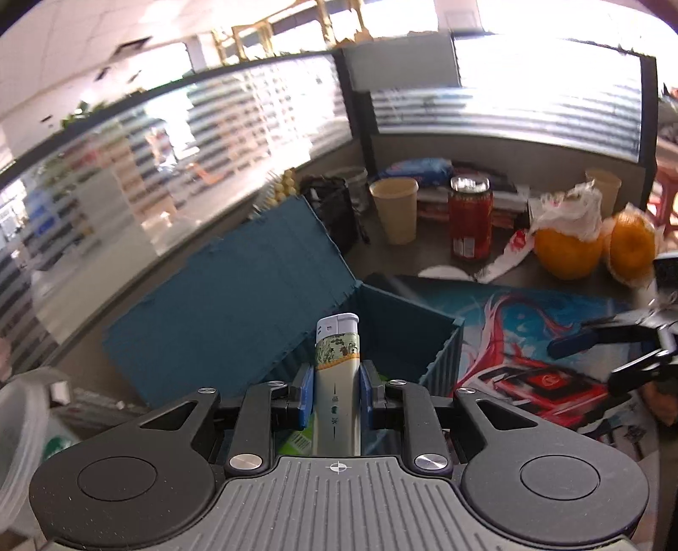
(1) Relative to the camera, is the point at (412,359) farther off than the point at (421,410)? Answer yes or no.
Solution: Yes.
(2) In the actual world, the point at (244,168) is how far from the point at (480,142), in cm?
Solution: 45.8 centimetres.
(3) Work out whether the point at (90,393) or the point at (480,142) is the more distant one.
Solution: The point at (480,142).
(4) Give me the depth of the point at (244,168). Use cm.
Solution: 46.2 centimetres.
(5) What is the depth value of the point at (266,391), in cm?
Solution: 9.5 centimetres.
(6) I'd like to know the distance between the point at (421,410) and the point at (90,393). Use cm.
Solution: 32.9 centimetres.
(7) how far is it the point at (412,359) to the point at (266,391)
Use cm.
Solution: 24.3 centimetres.
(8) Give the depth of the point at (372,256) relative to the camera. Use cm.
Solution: 51.3 centimetres.
